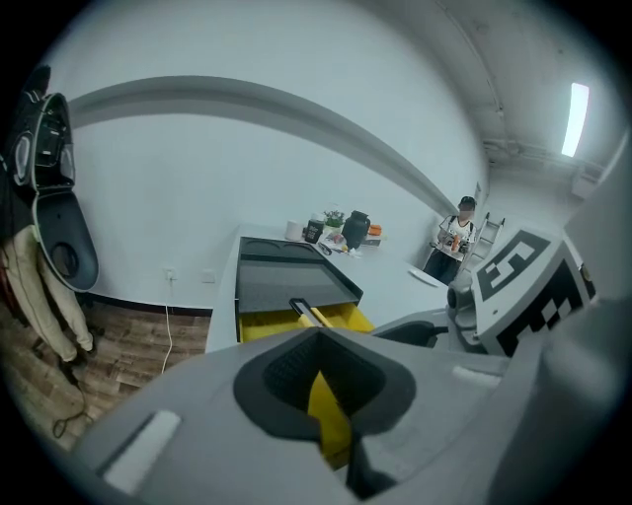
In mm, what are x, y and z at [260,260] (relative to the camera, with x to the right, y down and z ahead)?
(-124, 14, 306)

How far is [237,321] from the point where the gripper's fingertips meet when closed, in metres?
0.132

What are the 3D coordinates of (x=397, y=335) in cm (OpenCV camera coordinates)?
(8.6, 8.9, 14.0)

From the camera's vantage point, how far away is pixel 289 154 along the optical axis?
2.644 feet

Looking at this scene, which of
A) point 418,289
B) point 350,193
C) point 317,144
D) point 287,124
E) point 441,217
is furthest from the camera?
point 441,217

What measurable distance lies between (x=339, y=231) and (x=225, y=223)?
2.359 feet

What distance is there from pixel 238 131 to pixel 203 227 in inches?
23.71

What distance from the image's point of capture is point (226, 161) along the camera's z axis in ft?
2.258

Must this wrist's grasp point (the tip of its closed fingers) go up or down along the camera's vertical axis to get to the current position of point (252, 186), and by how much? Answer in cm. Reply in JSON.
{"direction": "up", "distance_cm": 45.7}

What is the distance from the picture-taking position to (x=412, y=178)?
1.245 m

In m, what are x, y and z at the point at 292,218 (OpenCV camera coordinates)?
(-0.172, -0.242, 0.976)

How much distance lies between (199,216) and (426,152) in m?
1.857

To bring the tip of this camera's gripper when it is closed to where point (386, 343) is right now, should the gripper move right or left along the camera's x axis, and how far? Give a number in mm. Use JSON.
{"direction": "right", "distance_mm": 30}

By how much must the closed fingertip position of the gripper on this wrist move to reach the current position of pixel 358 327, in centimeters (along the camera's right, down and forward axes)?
(6.6, 8.1, 14.0)

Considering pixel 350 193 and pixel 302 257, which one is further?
pixel 350 193

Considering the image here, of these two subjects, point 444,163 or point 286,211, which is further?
point 444,163

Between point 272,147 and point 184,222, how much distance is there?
2.287 ft

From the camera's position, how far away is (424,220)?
1.556 metres

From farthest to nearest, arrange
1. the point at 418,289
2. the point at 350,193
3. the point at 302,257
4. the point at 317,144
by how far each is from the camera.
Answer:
1. the point at 350,193
2. the point at 317,144
3. the point at 418,289
4. the point at 302,257

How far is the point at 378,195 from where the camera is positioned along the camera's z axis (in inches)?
46.13

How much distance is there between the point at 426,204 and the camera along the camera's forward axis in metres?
1.473

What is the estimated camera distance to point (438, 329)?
0.108 m

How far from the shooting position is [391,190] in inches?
47.31

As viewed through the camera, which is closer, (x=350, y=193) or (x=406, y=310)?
(x=406, y=310)

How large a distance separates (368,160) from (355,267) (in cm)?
90.9

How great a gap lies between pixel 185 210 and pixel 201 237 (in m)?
0.193

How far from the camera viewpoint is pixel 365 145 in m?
0.952
